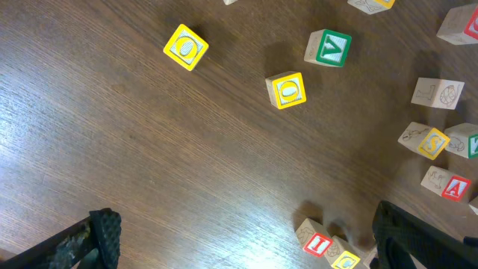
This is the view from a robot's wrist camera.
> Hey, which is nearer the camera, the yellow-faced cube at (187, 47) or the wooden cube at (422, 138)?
The yellow-faced cube.
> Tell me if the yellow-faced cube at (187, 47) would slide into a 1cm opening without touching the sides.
No.
